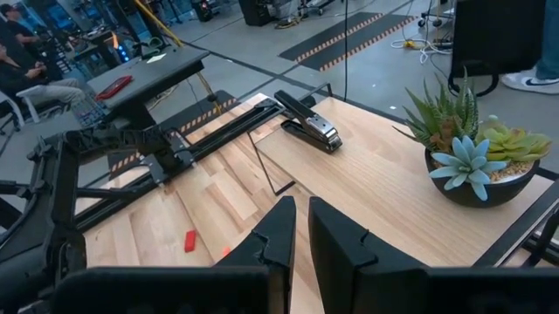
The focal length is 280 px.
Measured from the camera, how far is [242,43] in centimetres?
476.2

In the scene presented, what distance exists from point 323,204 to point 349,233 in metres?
0.023

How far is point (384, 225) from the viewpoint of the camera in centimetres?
34.1

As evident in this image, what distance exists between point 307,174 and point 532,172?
0.869 ft

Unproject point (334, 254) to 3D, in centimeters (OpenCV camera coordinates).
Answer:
(1.5, 2.6, 7.7)

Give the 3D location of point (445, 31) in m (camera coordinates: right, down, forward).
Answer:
(1.781, -1.354, 2.969)

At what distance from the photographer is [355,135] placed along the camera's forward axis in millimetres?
484

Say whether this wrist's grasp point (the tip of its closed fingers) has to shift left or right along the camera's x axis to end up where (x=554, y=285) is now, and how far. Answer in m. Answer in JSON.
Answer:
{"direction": "right", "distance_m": 0.025}

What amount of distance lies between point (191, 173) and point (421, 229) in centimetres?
64.0

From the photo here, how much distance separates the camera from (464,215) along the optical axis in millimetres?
318

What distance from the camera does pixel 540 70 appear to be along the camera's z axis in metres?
1.875

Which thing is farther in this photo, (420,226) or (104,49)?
(104,49)

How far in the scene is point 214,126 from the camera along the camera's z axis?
971 millimetres

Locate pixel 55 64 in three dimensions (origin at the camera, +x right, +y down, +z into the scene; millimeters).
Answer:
(-2791, -1194, 3530)

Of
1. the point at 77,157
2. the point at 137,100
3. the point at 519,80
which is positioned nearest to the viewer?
the point at 77,157

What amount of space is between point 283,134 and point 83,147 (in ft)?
1.081

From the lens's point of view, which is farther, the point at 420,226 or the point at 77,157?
the point at 77,157

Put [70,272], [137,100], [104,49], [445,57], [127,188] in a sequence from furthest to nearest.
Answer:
1. [104,49]
2. [445,57]
3. [137,100]
4. [127,188]
5. [70,272]

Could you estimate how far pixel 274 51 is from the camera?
3.993 m

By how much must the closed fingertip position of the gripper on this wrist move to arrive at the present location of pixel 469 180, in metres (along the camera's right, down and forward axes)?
(0.172, 0.002, 0.159)

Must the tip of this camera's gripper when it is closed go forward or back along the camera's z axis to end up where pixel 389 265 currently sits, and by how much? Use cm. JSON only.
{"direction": "back", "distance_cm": 5.1}

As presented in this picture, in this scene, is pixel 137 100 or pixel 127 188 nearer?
pixel 127 188

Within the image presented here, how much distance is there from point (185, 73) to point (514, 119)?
1959mm

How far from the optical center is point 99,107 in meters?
1.224

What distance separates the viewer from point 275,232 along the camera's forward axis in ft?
0.244

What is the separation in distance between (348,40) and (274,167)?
331.1cm

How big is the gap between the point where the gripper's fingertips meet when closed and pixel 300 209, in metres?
0.492
